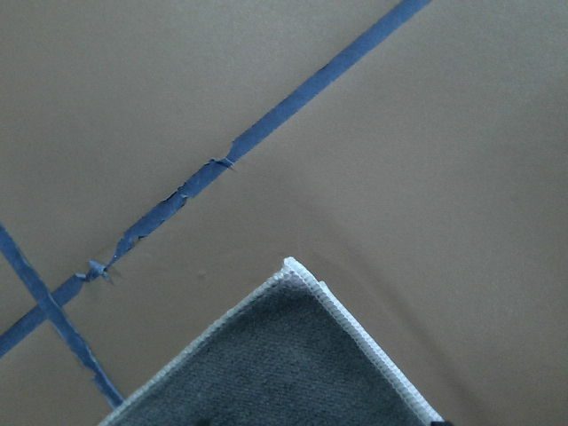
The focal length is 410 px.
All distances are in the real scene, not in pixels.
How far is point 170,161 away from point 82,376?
13.0 cm

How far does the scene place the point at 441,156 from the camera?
0.216 meters

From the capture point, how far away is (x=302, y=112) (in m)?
0.225

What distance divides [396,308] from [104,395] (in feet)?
0.549

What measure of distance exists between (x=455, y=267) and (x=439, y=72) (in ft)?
0.340

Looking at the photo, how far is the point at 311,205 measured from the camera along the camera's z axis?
0.222 metres

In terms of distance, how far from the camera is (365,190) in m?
0.219

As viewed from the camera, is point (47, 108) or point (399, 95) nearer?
point (399, 95)

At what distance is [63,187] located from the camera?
237 mm

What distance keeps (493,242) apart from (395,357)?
0.255 feet

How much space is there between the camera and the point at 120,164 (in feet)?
0.769

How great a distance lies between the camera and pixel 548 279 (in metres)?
0.208

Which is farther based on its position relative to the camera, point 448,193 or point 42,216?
point 42,216

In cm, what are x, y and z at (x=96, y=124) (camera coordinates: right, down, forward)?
(-10.9, -5.0, 23.7)

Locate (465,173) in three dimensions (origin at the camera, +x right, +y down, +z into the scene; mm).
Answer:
(94, -20, 215)

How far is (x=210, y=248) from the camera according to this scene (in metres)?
0.226

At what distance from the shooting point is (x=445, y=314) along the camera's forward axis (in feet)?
0.695

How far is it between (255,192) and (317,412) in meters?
0.120

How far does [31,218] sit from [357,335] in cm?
19.6

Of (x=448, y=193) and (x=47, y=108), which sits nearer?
(x=448, y=193)

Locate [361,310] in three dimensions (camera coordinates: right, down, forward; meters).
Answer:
(0.040, 0.052, 0.217)
